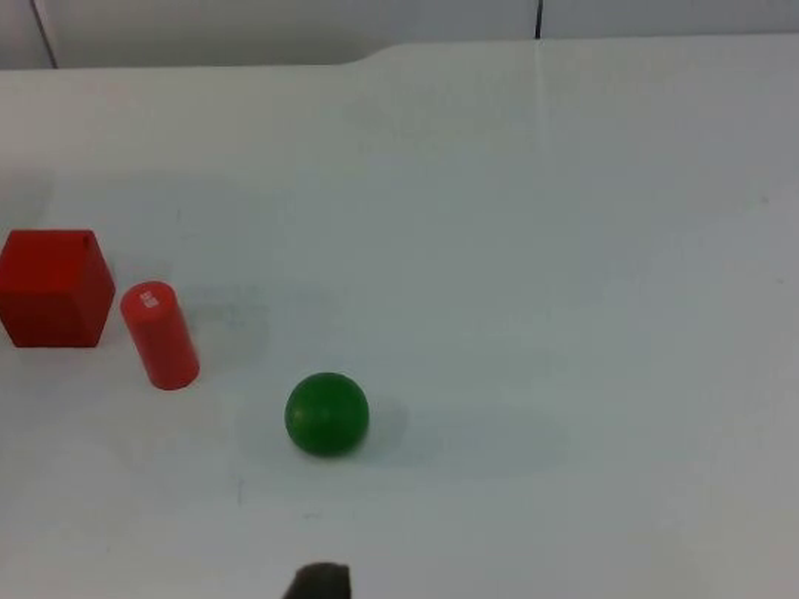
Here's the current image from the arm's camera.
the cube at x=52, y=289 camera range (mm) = 491
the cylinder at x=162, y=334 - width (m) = 0.028
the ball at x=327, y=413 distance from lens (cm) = 44.8
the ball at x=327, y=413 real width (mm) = 43
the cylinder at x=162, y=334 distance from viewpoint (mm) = 470
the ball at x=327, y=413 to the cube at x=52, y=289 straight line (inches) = 6.7
